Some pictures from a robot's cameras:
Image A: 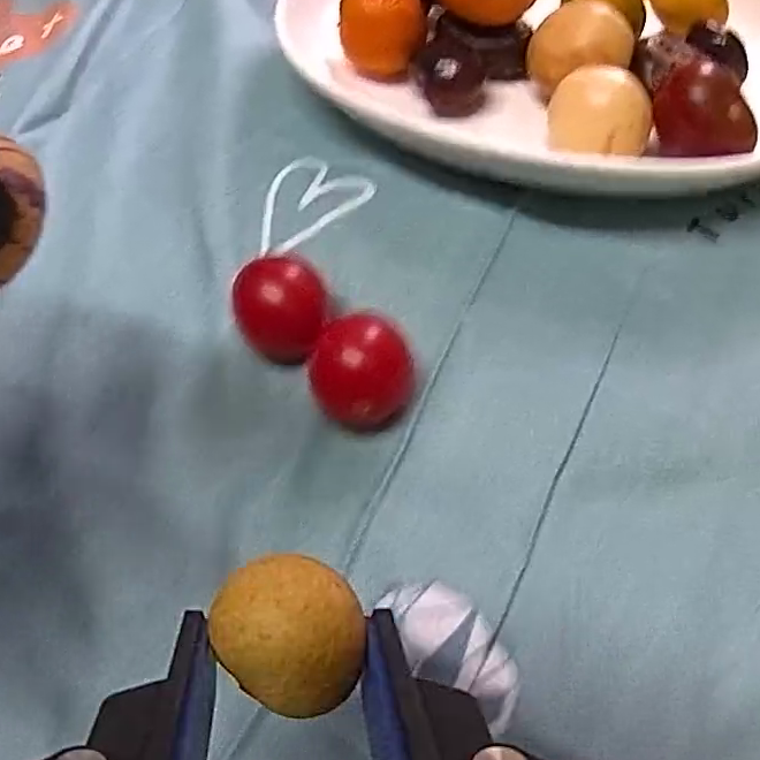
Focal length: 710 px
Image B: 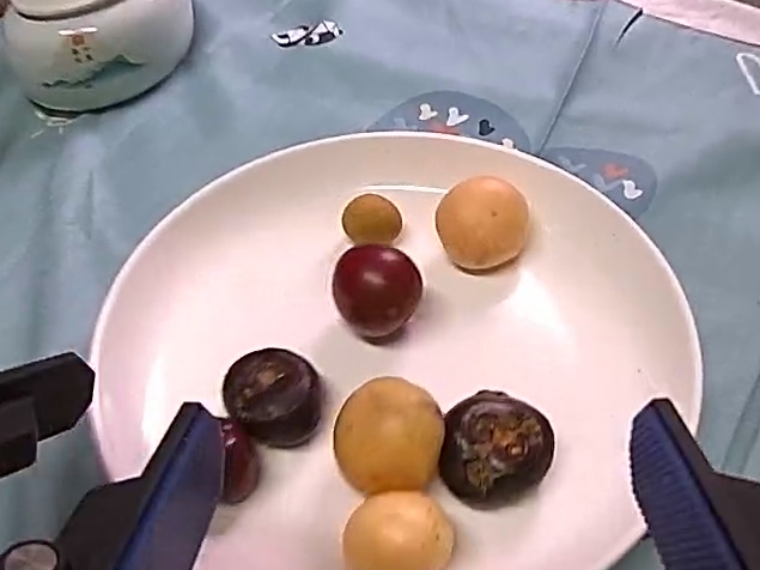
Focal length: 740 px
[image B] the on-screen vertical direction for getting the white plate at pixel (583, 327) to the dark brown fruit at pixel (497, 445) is down
